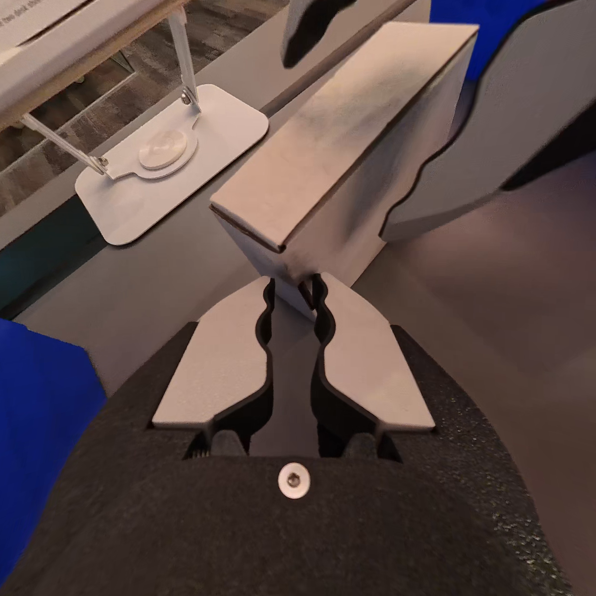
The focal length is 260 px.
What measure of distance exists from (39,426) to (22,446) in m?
0.02

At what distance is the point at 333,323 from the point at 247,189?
74mm

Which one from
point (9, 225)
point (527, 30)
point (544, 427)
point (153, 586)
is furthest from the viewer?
point (9, 225)

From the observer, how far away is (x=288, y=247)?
110 mm

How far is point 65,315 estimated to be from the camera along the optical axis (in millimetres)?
260

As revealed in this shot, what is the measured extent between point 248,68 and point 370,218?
0.35 metres

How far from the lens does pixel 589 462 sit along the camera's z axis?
0.14 m

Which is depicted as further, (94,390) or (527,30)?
(94,390)

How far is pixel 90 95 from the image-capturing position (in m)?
2.02

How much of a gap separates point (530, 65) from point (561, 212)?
0.18 metres

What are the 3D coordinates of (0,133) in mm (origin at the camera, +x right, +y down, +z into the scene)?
(-2374, -1320, 2083)

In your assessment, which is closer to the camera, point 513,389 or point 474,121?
point 474,121

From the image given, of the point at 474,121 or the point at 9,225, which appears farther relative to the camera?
the point at 9,225

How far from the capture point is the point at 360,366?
78 millimetres

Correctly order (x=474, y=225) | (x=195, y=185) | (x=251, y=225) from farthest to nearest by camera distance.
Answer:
1. (x=195, y=185)
2. (x=474, y=225)
3. (x=251, y=225)

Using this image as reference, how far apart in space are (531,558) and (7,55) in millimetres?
290

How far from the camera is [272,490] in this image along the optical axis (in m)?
0.05

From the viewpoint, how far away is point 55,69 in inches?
6.25

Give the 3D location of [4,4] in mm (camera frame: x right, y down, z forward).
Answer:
(-162, -163, 143)

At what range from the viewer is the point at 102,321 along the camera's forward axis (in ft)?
0.81

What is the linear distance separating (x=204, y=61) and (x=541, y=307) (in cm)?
245.6

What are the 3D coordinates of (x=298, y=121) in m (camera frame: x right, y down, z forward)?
(0.000, -0.088, 0.130)

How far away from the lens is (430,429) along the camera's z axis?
0.207 ft
